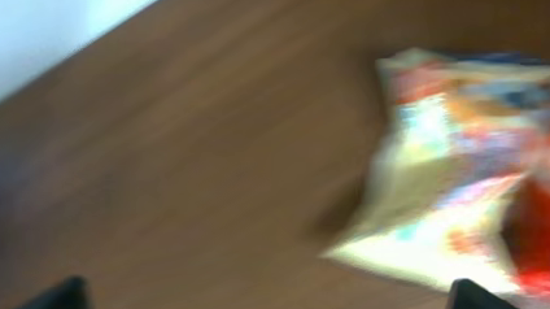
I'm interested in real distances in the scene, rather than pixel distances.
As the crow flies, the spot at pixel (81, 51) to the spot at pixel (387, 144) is 0.36 m.
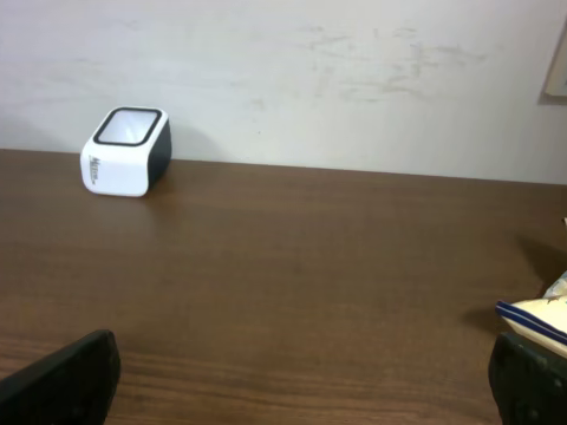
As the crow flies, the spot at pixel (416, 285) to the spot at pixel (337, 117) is 0.31 m.
